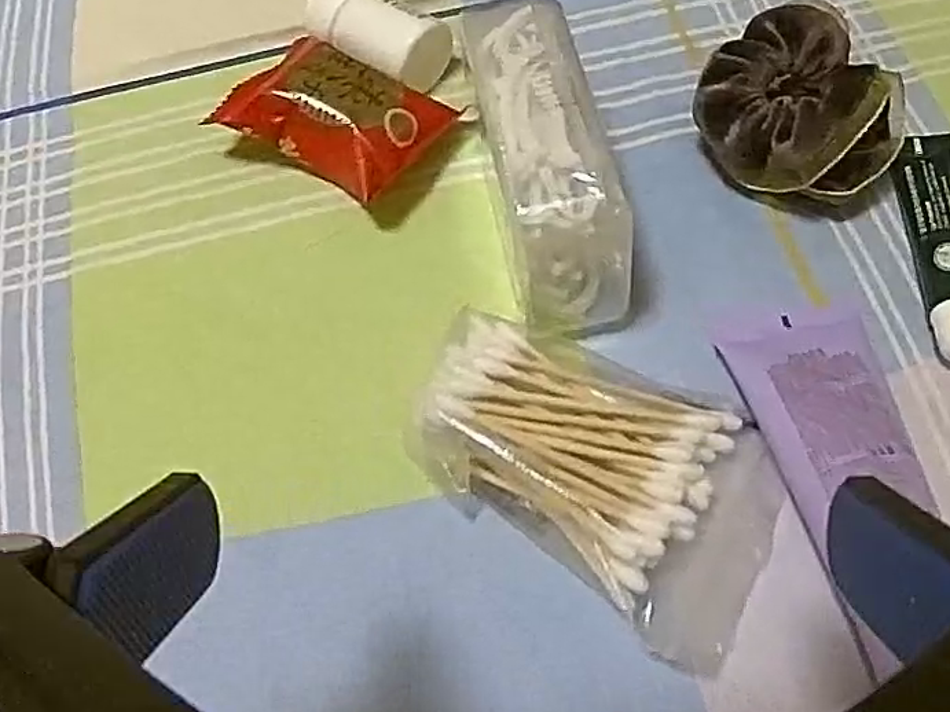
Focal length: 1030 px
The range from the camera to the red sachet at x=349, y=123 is 30 centimeters.
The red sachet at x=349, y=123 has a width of 4 centimeters.
